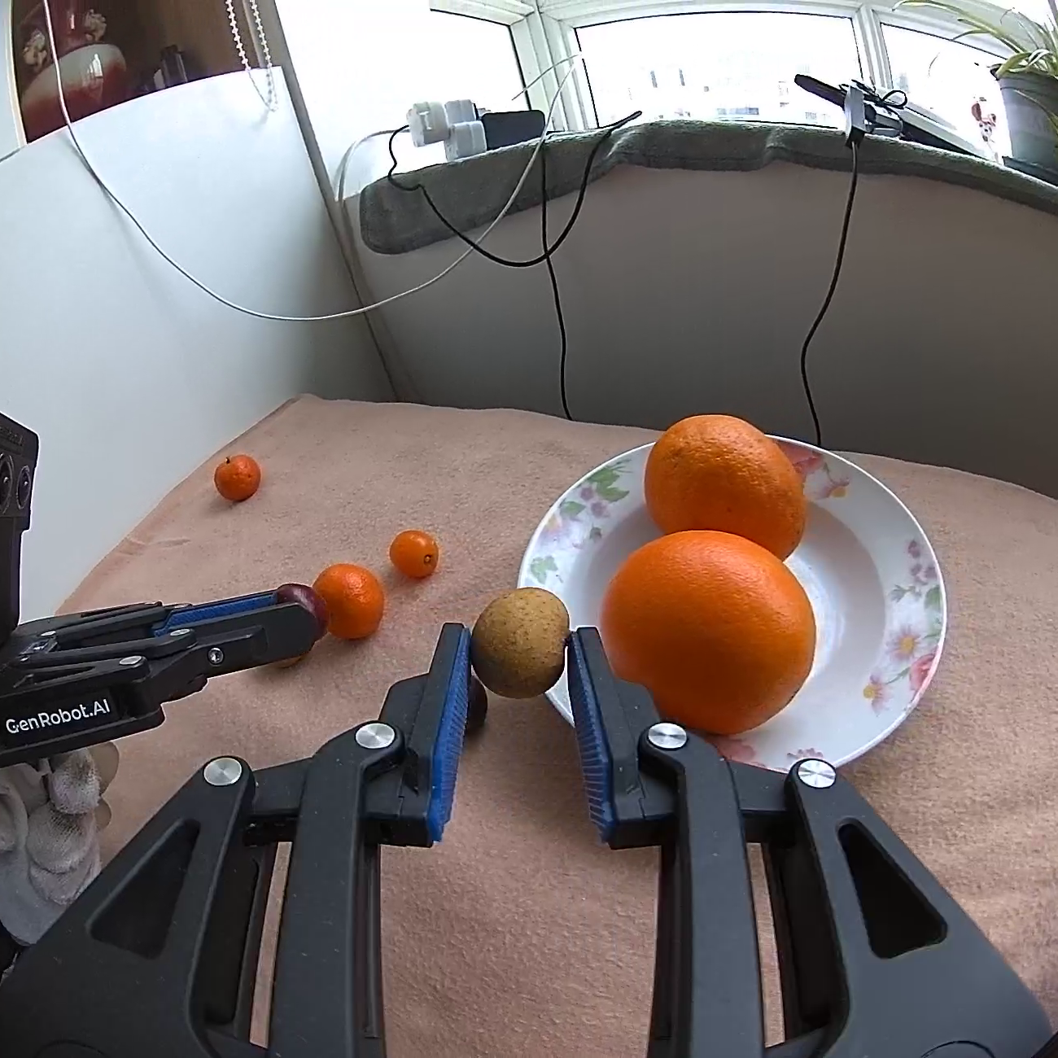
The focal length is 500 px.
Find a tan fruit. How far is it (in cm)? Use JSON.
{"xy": [518, 642], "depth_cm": 11.2}
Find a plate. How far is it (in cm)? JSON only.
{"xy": [886, 570], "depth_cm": 16.9}
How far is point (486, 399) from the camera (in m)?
0.561
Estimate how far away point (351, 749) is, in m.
0.074
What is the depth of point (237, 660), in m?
0.135
